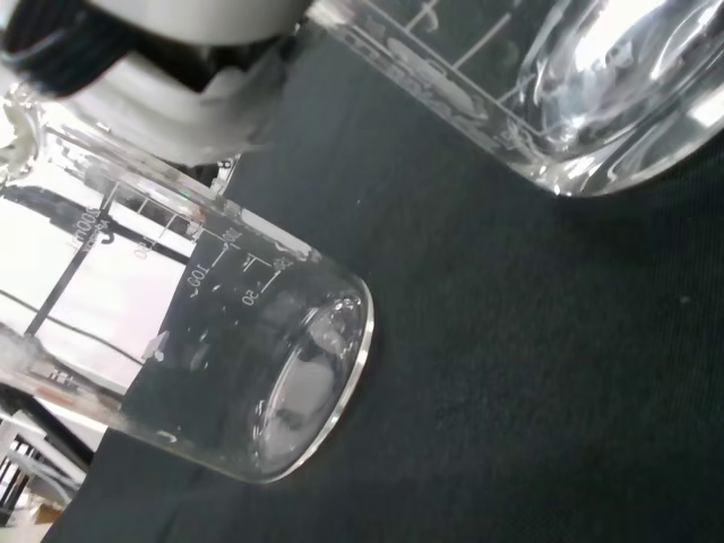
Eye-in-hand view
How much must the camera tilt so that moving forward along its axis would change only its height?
70°
